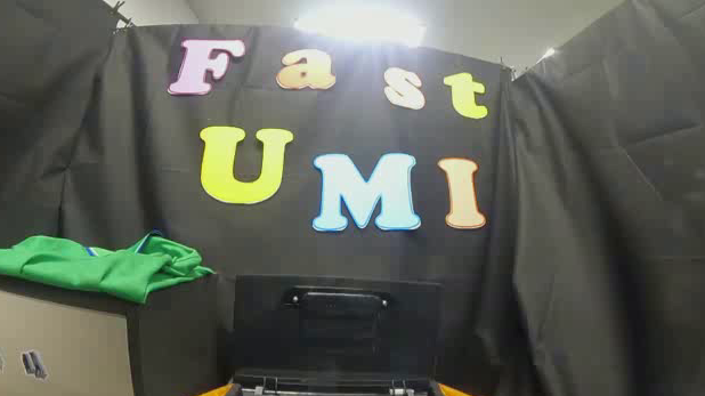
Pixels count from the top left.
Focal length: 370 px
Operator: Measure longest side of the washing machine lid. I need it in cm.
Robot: 36.0 centimetres
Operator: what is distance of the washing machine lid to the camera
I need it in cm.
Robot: 61.8 centimetres
